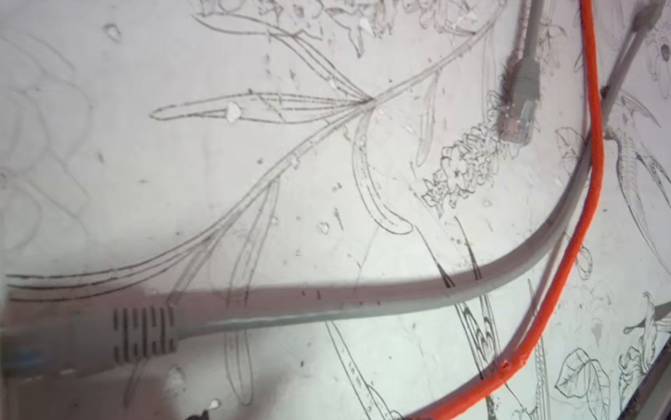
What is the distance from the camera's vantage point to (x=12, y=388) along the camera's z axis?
0.260 ft

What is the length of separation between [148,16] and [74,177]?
0.156 ft

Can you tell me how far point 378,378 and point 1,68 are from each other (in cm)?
14.1

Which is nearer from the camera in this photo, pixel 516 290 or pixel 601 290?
pixel 516 290

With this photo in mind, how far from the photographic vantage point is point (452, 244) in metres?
0.171

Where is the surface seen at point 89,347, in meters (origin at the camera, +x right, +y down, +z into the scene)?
(-0.055, 0.029, 0.080)

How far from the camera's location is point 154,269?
3.92 inches

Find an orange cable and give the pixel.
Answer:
(593, 69)

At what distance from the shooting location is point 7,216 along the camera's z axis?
0.082 metres

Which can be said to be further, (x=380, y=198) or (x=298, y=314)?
(x=380, y=198)

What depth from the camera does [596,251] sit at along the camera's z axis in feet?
0.820

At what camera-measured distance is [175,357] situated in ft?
0.329

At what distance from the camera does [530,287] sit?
20.4cm

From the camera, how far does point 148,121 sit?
10.2cm

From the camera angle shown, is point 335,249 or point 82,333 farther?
point 335,249

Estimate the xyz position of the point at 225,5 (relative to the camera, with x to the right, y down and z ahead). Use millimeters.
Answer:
(-35, -60, 119)

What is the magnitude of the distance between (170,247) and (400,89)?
109 millimetres

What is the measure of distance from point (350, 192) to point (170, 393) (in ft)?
0.275
